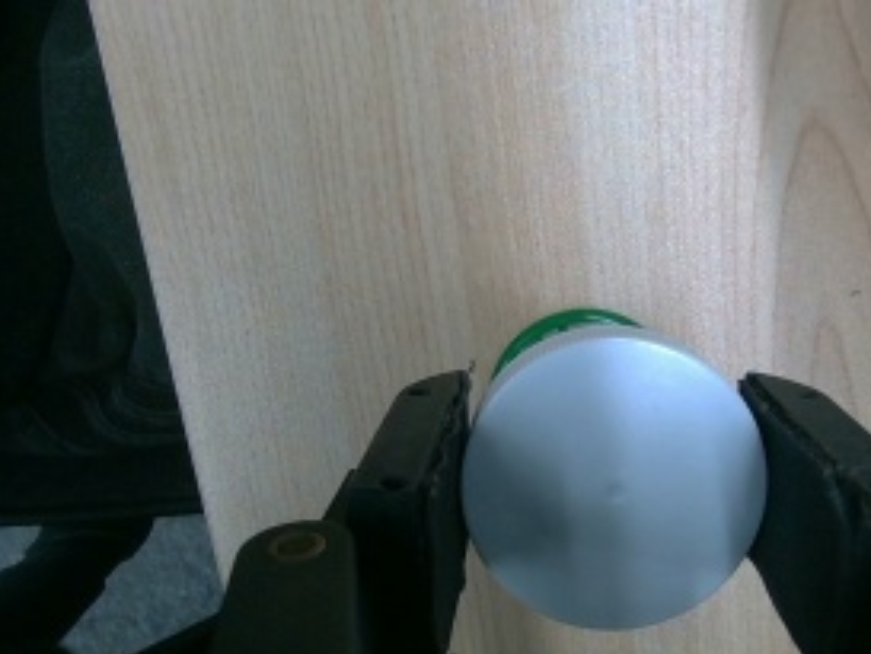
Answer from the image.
Can you tell whether the silver round lid is broader than 6.1 centimetres? Answer: nope
